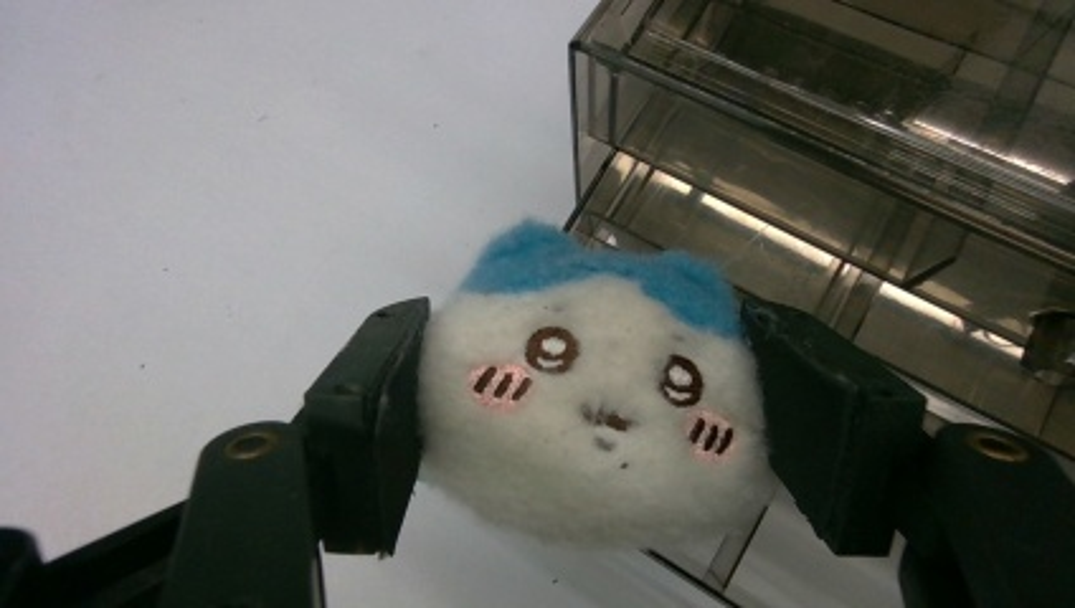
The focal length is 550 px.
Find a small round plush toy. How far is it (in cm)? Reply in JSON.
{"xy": [592, 399], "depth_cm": 8.2}
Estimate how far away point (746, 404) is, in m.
0.086
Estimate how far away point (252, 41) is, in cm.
24.7
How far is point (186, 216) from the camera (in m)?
0.224
